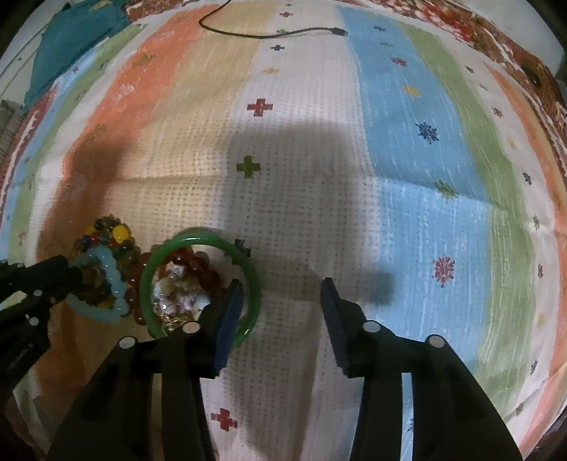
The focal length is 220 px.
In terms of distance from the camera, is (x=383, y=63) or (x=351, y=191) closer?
(x=351, y=191)

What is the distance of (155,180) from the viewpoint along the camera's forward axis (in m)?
0.15

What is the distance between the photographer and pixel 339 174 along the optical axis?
0.14m

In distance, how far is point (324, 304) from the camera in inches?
4.26

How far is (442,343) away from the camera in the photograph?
59 mm

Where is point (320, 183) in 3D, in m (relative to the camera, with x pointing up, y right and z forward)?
(0.030, 0.023, 0.137)

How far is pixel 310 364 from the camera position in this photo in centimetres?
11.2

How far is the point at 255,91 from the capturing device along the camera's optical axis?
0.17 m

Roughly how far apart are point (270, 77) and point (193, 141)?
0.309 feet

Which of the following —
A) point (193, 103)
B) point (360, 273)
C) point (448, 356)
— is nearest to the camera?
point (448, 356)

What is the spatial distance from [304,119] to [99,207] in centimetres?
18.6

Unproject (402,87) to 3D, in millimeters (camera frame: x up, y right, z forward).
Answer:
(146, 120, 168)

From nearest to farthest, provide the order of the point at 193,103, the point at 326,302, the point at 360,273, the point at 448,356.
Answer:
the point at 448,356 → the point at 326,302 → the point at 360,273 → the point at 193,103

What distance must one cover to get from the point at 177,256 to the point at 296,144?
4.25 inches

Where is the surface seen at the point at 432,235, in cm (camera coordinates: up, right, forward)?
(-0.3, 10.1, 12.8)

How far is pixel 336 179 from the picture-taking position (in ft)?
0.45

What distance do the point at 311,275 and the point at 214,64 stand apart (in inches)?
9.05

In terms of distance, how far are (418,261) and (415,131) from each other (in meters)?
0.11

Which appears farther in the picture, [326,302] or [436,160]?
[436,160]

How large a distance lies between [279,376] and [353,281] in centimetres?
7.1

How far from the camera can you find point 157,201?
14.3 centimetres

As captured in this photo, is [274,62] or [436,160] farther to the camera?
[274,62]

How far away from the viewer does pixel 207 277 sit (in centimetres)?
12.6
